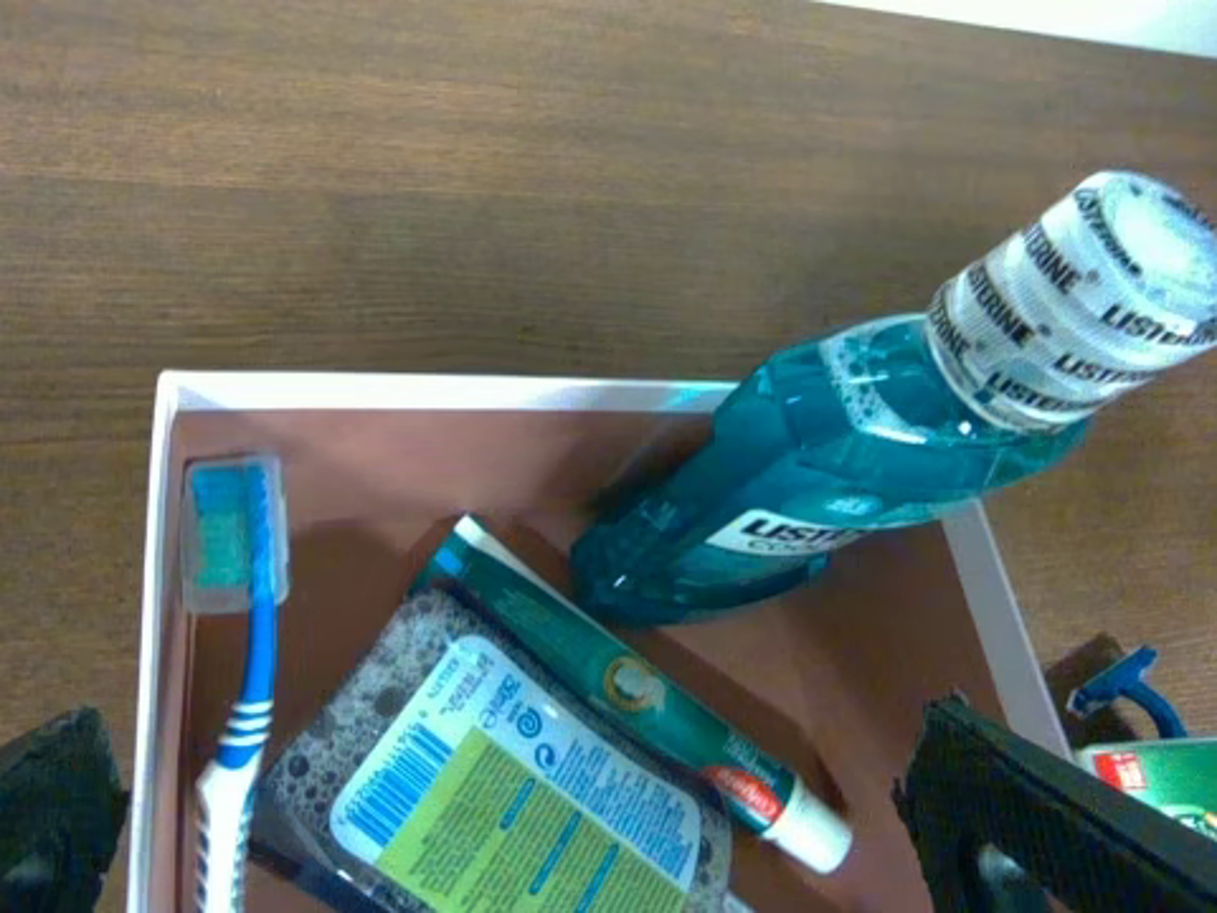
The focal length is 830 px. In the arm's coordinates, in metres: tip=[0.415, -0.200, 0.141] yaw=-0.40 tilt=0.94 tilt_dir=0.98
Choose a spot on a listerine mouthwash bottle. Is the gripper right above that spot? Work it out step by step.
Listerine mouthwash bottle: at (926, 407)
Where the gripper would land: (399, 804)
Gap right in the image ~ 0.080 m
Gap up in the image ~ 0.063 m
Image right, in the arm's axes = (cos(yaw), sin(yaw)) = (cos(-0.40), sin(-0.40)) = (0.921, -0.389)
Image up, in the arm's axes = (-sin(yaw), cos(yaw)) = (0.389, 0.921)
Move = gap right * image right + gap up * image up = 0.080 * (0.921, -0.389) + 0.063 * (0.389, 0.921) = (0.098, 0.027) m
Target = tip + move = (0.415, -0.200) + (0.098, 0.027) = (0.513, -0.173) m
Distance to move = sqrt(0.098**2 + 0.027**2) = 0.102 m
Lined up (within 0.02 m)? 0.102 >= 0.02, so no
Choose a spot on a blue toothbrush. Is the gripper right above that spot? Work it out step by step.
Blue toothbrush: at (239, 579)
Where the gripper would land: (399, 804)
Gap right in the image ~ -0.038 m
Gap up in the image ~ 0.039 m
Image right, in the arm's axes = (cos(yaw), sin(yaw)) = (cos(-0.40), sin(-0.40)) = (0.921, -0.389)
Image up, in the arm's axes = (-sin(yaw), cos(yaw)) = (0.389, 0.921)
Move = gap right * image right + gap up * image up = -0.038 * (0.921, -0.389) + 0.039 * (0.389, 0.921) = (-0.020, 0.051) m
Target = tip + move = (0.415, -0.200) + (-0.020, 0.051) = (0.395, -0.149) m
Distance to move = sqrt((-0.020)**2 + 0.051**2) = 0.055 m
Lined up (within 0.02 m)? 0.055 >= 0.02, so no
